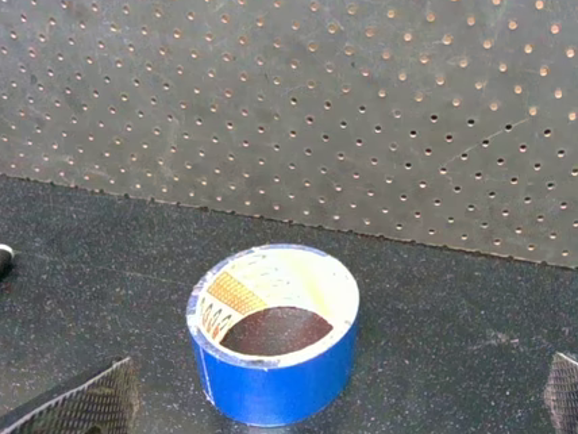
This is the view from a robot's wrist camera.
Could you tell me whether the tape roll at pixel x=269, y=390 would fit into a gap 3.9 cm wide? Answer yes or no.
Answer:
no
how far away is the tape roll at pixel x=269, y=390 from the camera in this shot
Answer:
Looks like 208 mm.
